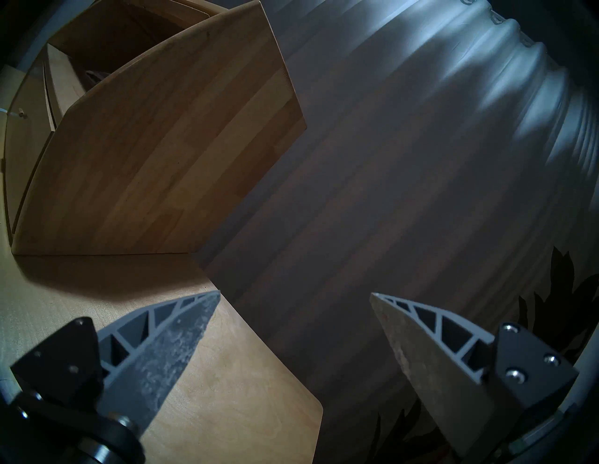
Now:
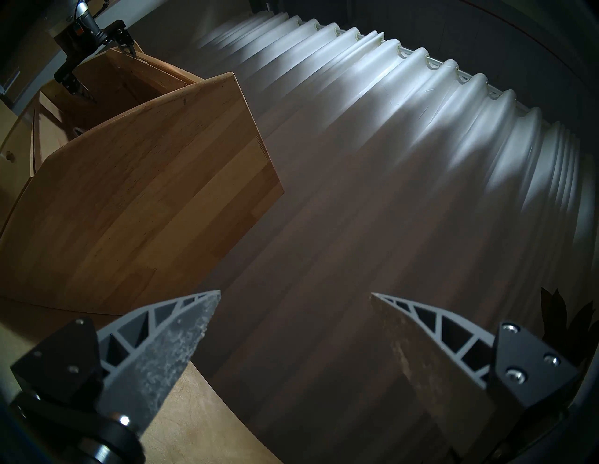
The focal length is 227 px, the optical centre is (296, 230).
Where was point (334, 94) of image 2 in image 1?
[360, 15]
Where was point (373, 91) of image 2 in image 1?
[403, 16]
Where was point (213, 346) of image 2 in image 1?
[234, 275]
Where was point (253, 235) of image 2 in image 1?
[270, 170]
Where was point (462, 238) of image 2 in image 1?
[483, 184]
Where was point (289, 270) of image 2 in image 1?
[306, 206]
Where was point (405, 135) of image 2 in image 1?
[436, 68]
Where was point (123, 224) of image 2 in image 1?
[151, 168]
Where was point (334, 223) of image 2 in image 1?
[354, 160]
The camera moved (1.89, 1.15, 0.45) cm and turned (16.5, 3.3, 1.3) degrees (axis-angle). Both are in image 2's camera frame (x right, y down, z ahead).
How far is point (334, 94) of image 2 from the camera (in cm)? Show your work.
Same point in image 1: (360, 15)
Lens distortion: too large to triangulate
Depth ~ 138.1 cm
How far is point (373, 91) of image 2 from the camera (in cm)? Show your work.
Same point in image 1: (403, 16)
Lens distortion: too large to triangulate
Depth ~ 134.6 cm
